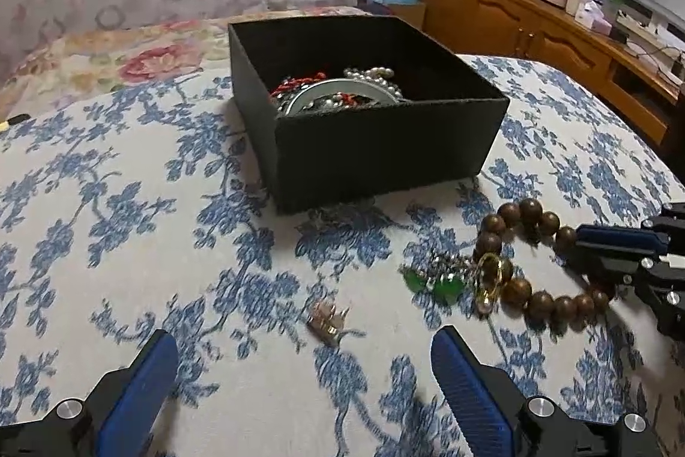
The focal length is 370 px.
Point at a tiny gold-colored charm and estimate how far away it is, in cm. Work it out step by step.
Pixel: (327, 322)
Edges: (320, 339), (332, 304)
Apparent size = √((332 - 320)² + (339 - 304)²) = 37 px
Actual size ≈ 1.5 cm
Distance = focal length × actual size / apparent size = 370 × 1.5 / 37 = 15.0 cm
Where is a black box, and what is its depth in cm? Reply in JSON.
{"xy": [347, 154], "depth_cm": 16.0}
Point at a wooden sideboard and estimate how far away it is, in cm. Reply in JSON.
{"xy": [473, 13], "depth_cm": 133.9}
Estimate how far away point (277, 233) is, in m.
0.17
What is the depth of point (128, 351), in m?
0.13
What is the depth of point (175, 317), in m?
0.14
